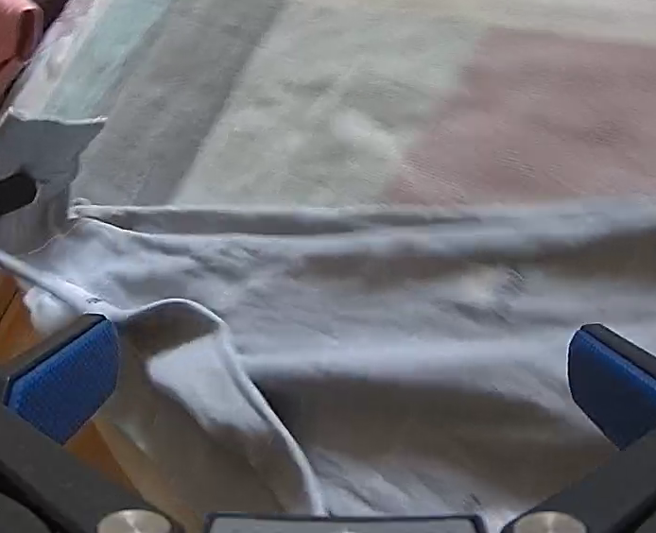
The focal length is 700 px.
Tell me the distance between the camera and the spot at (146,206).
=> ~45.3 cm.
Less than 20 cm between the lens and the spot at (291,297)? Return a boolean.
=> False
Estimate depth: the spot at (23,154).
=> ~37.0 cm.
